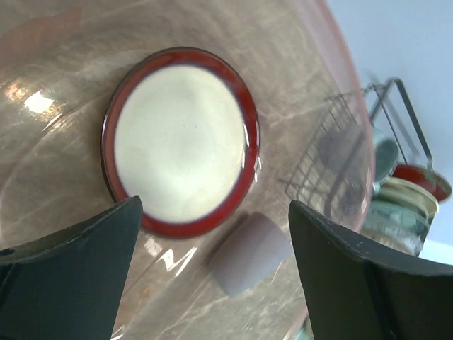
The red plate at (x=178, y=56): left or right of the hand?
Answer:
left
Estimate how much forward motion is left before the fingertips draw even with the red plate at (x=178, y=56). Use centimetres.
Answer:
17.8
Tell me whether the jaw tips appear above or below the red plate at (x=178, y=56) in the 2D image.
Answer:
below
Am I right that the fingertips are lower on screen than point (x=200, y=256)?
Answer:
no
